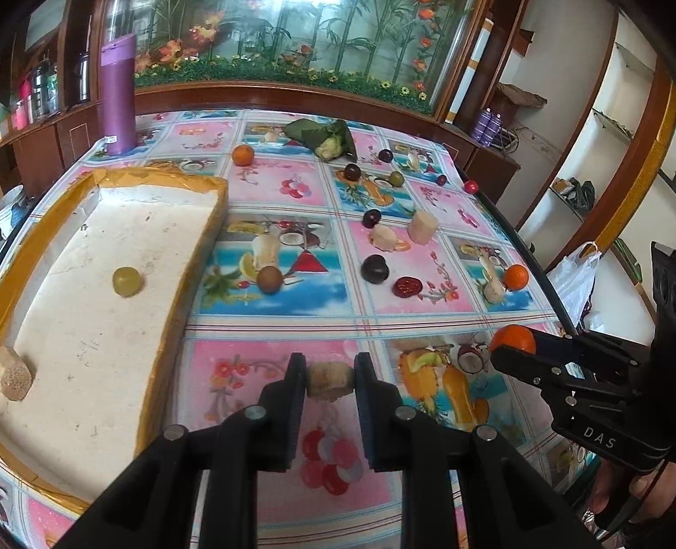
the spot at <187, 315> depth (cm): 17.0
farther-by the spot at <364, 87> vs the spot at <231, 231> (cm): 85.6
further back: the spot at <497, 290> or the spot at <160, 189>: spot at <497, 290>
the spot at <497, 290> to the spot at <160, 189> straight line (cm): 39.3
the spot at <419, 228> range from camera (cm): 30.1
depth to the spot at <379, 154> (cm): 47.3
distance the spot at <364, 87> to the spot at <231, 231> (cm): 125.7
